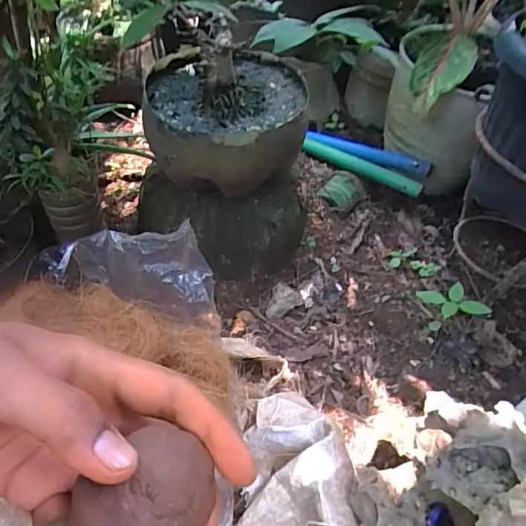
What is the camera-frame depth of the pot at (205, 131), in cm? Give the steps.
Opposite edges: (142, 121), (308, 121)
True span parallel to the image plane ≈ 24.4 cm
Apparent span = 308 - 142 = 166 px
Focal length ≈ 480 px
Depth = focal length * true span / apparent span = 480 * 24.4 / 166 = 70.6 cm
